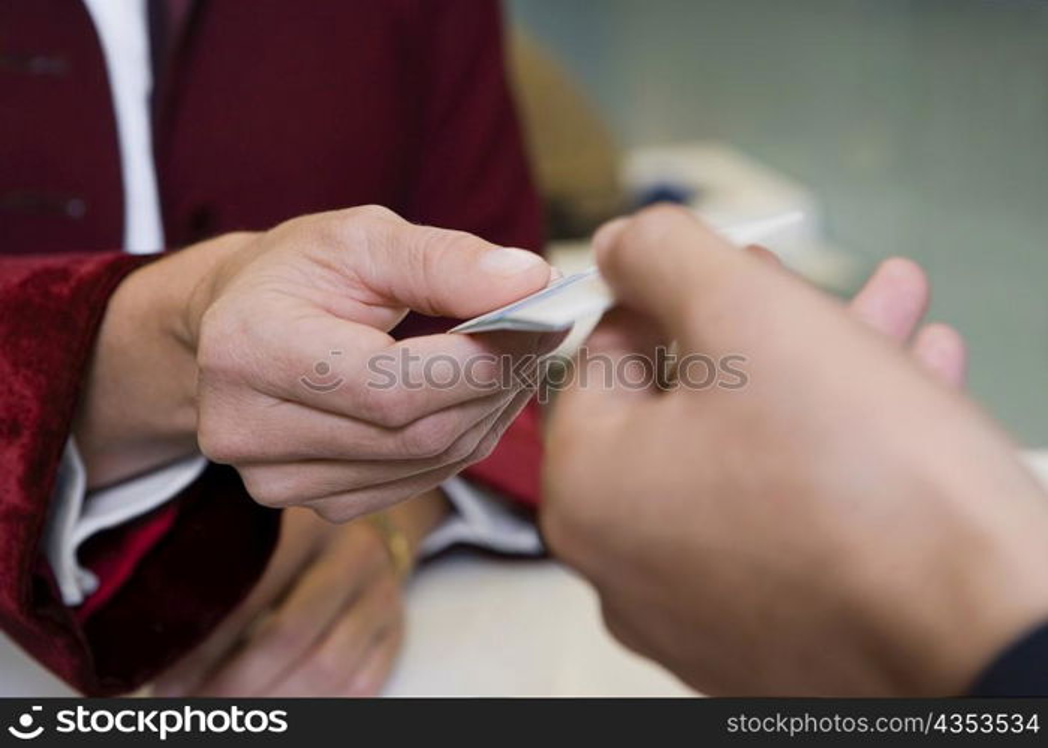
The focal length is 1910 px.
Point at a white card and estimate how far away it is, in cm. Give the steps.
Position in the image: (589, 292)
Edge pixels: (451, 331), (801, 214)
Size in pixels = √((801 − 451)² + (331 − 214)²) = 369 px
Real size ≈ 8.2 cm
Distance from the camera = focal length × real size / size in pixels = 1910 × 8.2 / 369 = 42.4 cm
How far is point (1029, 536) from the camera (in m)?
0.357
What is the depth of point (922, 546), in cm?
36.1
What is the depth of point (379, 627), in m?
0.610
